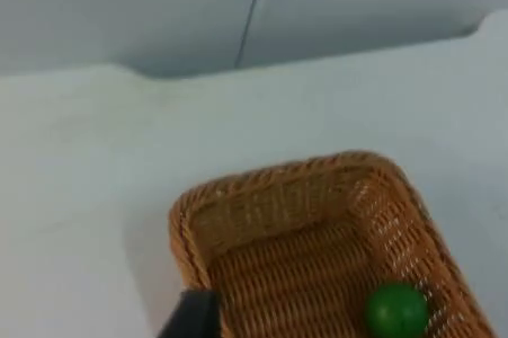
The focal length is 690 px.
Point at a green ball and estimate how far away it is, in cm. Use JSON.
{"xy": [395, 314], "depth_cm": 48.6}
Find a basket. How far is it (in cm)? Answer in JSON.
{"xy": [293, 241], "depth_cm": 55.0}
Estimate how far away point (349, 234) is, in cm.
56.2
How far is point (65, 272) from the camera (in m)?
0.511
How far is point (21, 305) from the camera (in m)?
0.490
